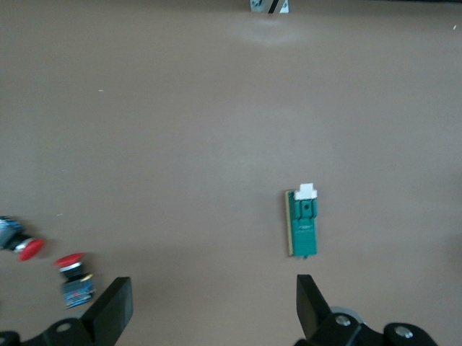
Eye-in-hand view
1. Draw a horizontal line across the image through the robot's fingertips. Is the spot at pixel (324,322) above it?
no
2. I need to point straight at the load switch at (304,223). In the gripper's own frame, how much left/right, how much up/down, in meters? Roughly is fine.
right: 0.14, down: 0.05
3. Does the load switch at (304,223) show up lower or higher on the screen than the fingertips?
higher
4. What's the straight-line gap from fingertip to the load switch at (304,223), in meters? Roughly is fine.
0.37
